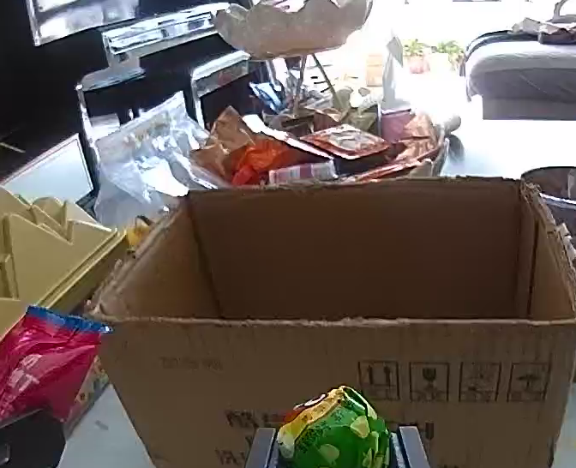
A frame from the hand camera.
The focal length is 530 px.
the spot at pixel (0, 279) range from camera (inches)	14
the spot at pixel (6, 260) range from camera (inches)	14
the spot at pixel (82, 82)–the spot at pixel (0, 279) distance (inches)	59
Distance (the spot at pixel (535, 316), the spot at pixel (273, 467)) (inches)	9
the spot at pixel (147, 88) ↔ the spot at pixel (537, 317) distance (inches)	82
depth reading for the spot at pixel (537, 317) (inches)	11
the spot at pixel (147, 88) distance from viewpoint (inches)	83
